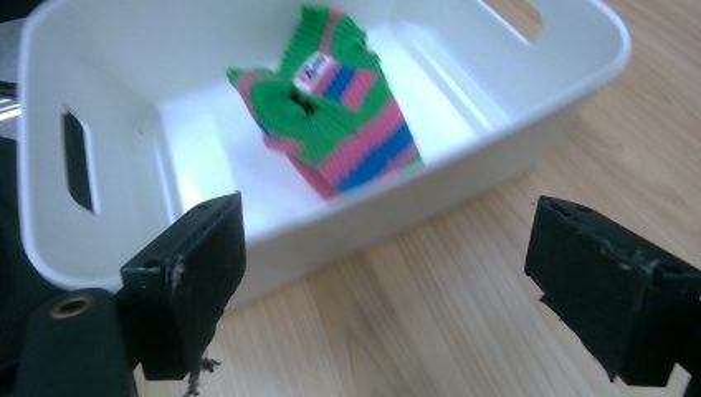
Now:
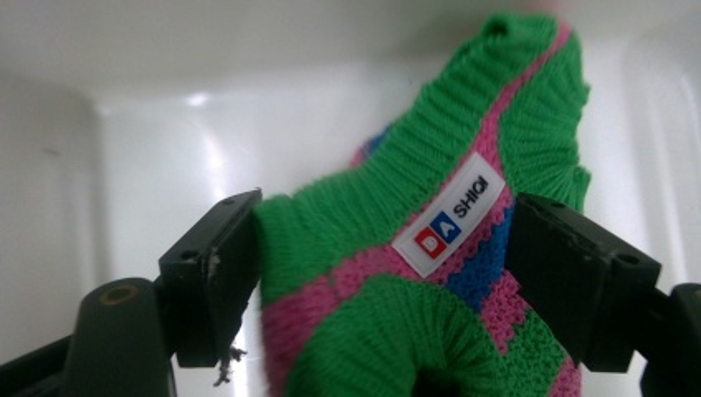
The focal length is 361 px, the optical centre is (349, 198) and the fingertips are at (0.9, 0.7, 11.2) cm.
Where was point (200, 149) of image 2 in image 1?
[209, 125]
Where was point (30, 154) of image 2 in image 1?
[131, 134]
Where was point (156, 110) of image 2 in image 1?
[182, 108]
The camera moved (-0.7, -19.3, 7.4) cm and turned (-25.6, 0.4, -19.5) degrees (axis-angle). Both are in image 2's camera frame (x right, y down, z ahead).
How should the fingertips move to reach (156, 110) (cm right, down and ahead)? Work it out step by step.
Same point in image 1: (182, 108)
Lens distortion: small
With the camera's turn undone = (182, 108) rotated by (25.6, -0.4, 19.5) degrees = (212, -175)
Disparity in y = -175 - 110 = -285 px
Pixels from centre = -175 - 198 = -373 px
Depth = (focal length * move down - pixels from centre * move ahead) / disparity = (361 * (-19.3) - (-373) * 7.4) / (-285) = (-6967.3 - (-2760.2)) / (-285) = -4207.1 / (-285) = 14.8 cm
Right of the camera = (x - centre x) * depth / focal length = (156 - 349) * 14.8 / 361 = -7.9 cm
Down from the camera = (y - centre y) * depth / focal length = (110 - 198) * 14.8 / 361 = -3.6 cm
From the fingertips = (right, down, depth) - fingertips = (-7.9, -3.6, 14.8) - (0.9, 0.7, 11.2) = (-8.8, -4.3, 3.6) cm
Between the fingers? no
